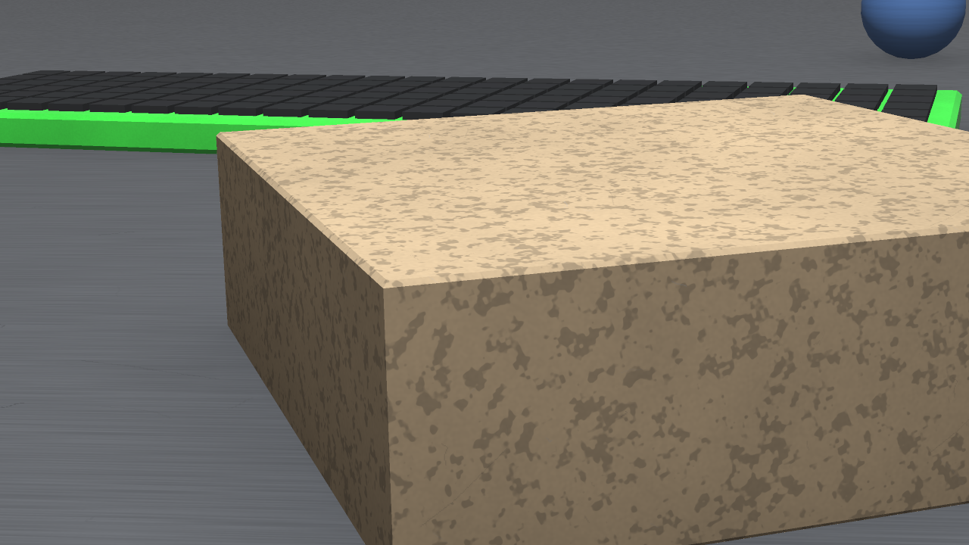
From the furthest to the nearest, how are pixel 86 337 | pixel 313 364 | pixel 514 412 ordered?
pixel 86 337, pixel 313 364, pixel 514 412

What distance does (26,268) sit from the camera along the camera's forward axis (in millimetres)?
418

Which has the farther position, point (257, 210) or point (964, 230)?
point (257, 210)

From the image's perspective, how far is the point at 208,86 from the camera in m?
0.671

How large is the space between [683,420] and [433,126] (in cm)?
13.8

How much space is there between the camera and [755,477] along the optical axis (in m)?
0.231

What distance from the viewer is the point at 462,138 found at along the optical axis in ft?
1.073

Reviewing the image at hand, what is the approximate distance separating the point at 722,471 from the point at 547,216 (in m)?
0.049

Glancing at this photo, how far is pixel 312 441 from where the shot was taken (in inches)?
10.50

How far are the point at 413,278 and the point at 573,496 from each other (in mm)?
41

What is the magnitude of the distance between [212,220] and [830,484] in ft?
0.915

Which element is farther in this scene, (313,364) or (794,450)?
(313,364)

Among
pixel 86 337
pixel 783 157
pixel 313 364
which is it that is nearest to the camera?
pixel 313 364

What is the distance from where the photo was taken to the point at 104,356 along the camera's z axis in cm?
33.5

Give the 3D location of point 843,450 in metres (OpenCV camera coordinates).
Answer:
(0.054, 0.027, 0.235)

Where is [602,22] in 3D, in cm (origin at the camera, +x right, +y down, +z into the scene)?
(8.8, -18.8, 117.1)

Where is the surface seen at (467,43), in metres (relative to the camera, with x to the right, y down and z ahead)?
(-0.011, -0.150, 1.026)

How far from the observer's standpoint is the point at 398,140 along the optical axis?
32.7 cm

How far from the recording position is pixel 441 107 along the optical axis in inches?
23.16

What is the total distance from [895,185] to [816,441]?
0.182 feet

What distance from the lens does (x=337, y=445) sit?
246mm

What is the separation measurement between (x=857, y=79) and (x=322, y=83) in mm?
284

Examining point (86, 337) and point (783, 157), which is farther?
point (86, 337)
